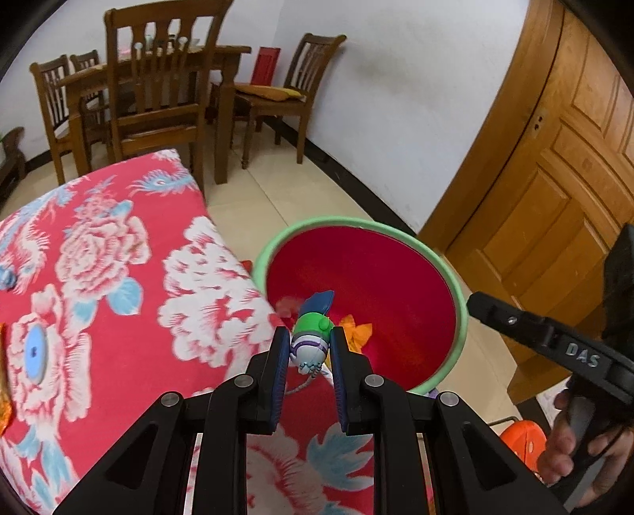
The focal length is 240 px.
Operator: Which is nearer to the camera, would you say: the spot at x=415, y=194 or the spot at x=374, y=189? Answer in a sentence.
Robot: The nearer one is the spot at x=415, y=194.
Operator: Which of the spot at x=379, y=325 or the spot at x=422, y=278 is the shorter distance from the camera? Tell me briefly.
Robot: The spot at x=422, y=278, I think.
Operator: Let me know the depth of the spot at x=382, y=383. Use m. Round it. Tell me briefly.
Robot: Roughly 0.08 metres.
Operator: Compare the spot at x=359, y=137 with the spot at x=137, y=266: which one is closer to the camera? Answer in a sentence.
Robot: The spot at x=137, y=266 is the nearer one.
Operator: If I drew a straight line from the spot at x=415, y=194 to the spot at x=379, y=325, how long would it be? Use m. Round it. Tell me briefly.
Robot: Approximately 0.84 metres.
